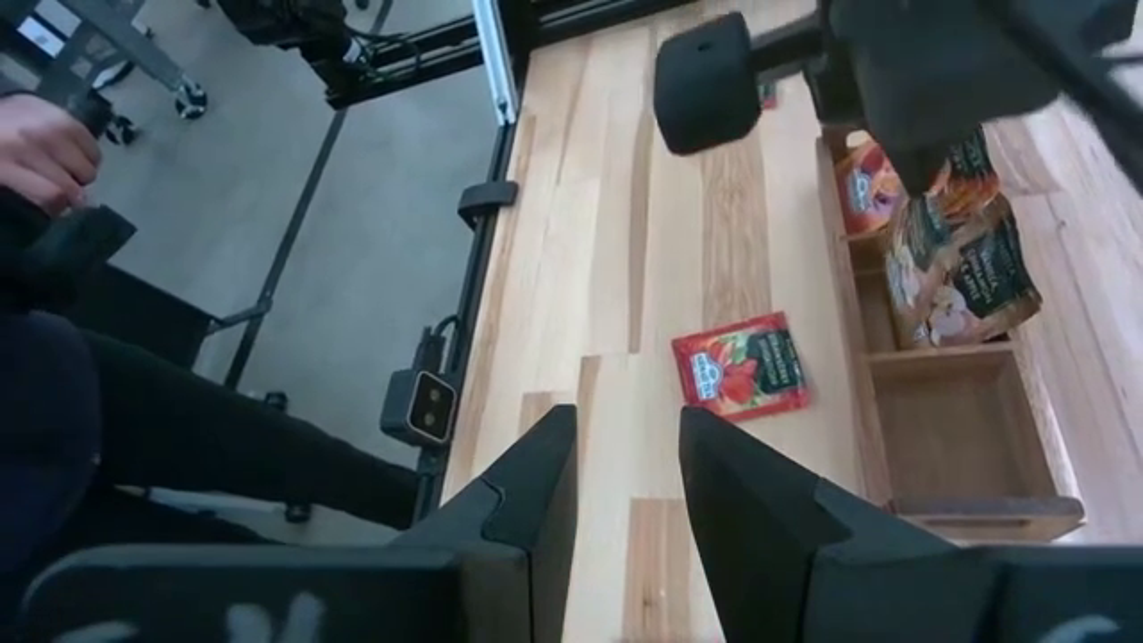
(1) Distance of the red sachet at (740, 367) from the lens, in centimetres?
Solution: 36.9cm
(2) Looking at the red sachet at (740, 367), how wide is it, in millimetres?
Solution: 73mm
